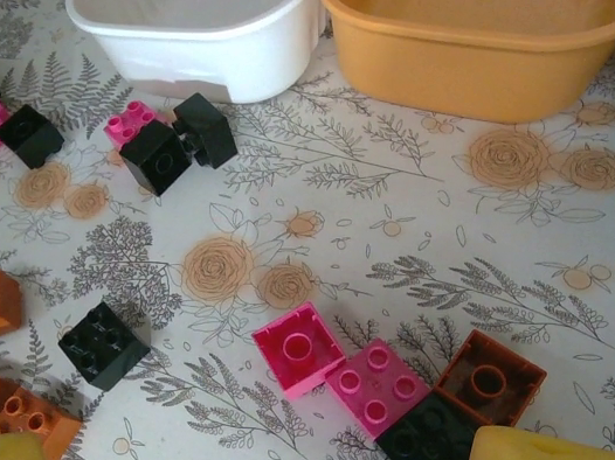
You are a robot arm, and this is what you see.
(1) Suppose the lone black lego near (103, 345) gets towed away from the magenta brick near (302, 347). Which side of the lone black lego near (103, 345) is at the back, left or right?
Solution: Right
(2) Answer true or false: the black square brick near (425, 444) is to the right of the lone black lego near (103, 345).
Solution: True
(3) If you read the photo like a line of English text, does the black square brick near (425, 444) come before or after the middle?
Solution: After
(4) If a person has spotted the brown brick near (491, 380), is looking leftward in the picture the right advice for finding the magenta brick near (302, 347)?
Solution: Yes
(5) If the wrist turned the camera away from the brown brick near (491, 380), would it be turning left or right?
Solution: Left
